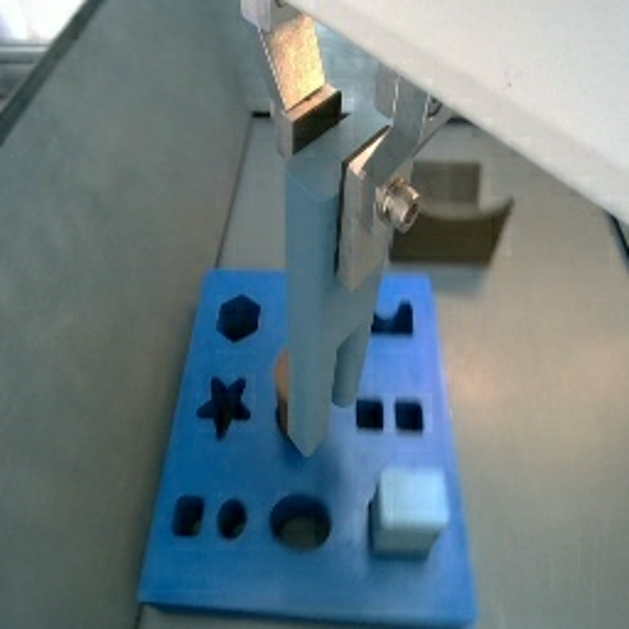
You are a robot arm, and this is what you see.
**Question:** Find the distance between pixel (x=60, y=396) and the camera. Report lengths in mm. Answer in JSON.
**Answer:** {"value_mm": 298}

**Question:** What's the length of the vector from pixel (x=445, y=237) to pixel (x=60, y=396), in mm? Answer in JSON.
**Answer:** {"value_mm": 391}

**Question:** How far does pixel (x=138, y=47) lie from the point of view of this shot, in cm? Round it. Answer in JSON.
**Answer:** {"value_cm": 46}

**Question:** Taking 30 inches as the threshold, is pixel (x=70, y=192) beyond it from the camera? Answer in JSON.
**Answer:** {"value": false}

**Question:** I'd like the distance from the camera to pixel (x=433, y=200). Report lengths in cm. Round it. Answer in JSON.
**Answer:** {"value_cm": 50}

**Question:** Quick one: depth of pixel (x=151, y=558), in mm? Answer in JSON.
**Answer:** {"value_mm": 274}

